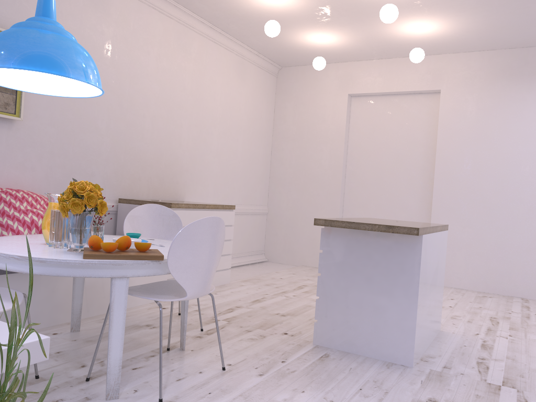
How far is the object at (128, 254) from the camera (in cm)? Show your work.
Opposite edges: (83, 253), (163, 254)
Physical span ≈ 37.6 cm
Apparent span = √((163 − 83)² + (254 − 253)²) = 80 px
Focal length ≈ 460 px
Distance = focal length × physical span / apparent span = 460 × 37.6 / 80 = 216.2 cm
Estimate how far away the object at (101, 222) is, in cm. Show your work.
Opposite edges: (107, 209), (96, 235)
Physical span ≈ 15.3 cm
Apparent span = √((107 − 96)² + (235 − 209)²) = 28 px
Distance = focal length × physical span / apparent span = 460 × 15.3 / 28 = 251.4 cm
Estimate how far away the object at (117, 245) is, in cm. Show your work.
Opposite edges: (88, 243), (150, 243)
Physical span ≈ 29.0 cm
Apparent span = 150 − 88 = 62 px
Distance = focal length × physical span / apparent span = 460 × 29.0 / 62 = 215.2 cm
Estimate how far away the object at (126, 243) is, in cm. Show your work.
Opposite edges: (112, 239), (140, 241)
Physical span ≈ 14.6 cm
Apparent span = √((140 − 112)² + (241 − 239)²) = 28 px
Distance = focal length × physical span / apparent span = 460 × 14.6 / 28 = 239.9 cm
